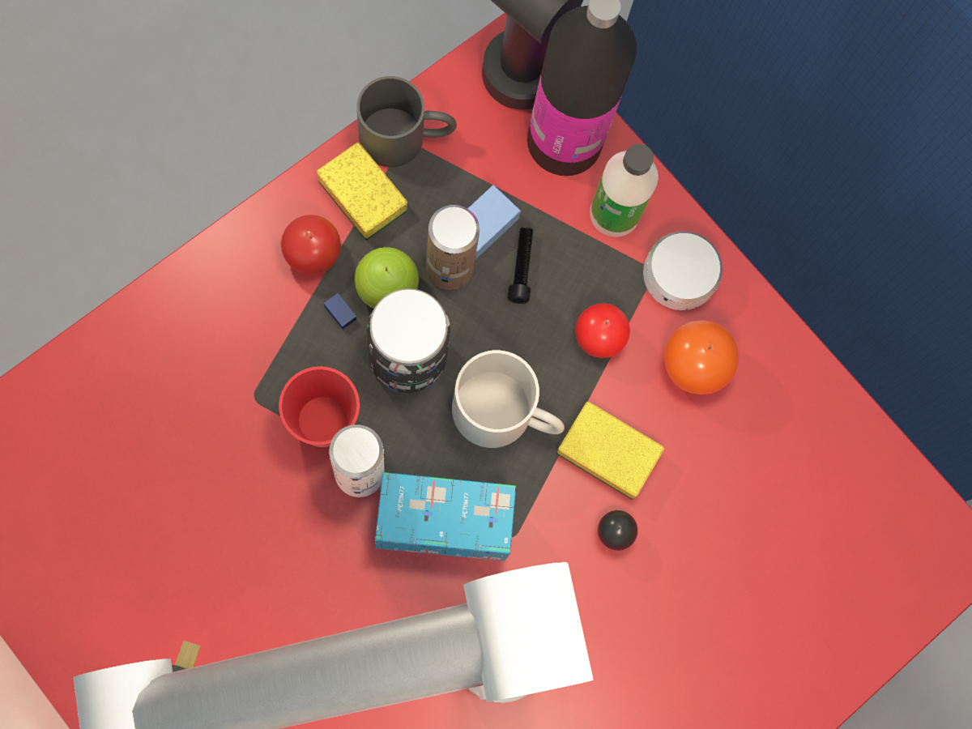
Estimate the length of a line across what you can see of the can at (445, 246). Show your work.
Actual span ~ 5.1 cm
Endpoints: (427, 245), (476, 249)
Span in pixels = sqrt((476 - 427)**2 + (249 - 245)**2) = 49 px
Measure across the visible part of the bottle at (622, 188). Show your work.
Actual span ~ 5.6 cm
Endpoints: (601, 178), (648, 200)
Span in pixels = sqrt((648 - 601)**2 + (200 - 178)**2) = 52 px
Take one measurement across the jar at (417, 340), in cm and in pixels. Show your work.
Actual span ~ 8.2 cm
Endpoints: (368, 340), (449, 340)
Span in pixels = 449 - 368 = 81 px
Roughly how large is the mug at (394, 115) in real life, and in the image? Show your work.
Actual span ~ 9.1 cm
Endpoints: (369, 83), (421, 148)
Span in pixels = sqrt((421 - 369)**2 + (148 - 83)**2) = 83 px
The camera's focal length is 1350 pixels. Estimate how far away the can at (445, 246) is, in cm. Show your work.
Depth = focal length * actual span / span in pixels = 1350 * 5.1 / 49 = 140.5 cm
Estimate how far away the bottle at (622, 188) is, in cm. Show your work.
Depth = focal length * actual span / span in pixels = 1350 * 5.6 / 52 = 145.4 cm
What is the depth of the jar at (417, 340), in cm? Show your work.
Depth = focal length * actual span / span in pixels = 1350 * 8.2 / 81 = 136.7 cm
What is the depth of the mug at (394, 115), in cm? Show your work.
Depth = focal length * actual span / span in pixels = 1350 * 9.1 / 83 = 148.0 cm
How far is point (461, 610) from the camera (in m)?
0.897
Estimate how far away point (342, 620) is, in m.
1.419
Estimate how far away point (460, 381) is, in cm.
143.2
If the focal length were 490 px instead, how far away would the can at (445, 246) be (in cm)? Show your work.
Depth = focal length * actual span / span in pixels = 490 * 5.1 / 49 = 51.0 cm
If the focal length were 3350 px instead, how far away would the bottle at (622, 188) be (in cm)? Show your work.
Depth = focal length * actual span / span in pixels = 3350 * 5.6 / 52 = 360.8 cm
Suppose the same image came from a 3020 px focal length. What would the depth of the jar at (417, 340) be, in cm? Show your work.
Depth = focal length * actual span / span in pixels = 3020 * 8.2 / 81 = 305.7 cm
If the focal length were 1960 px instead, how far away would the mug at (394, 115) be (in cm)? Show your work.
Depth = focal length * actual span / span in pixels = 1960 * 9.1 / 83 = 214.9 cm
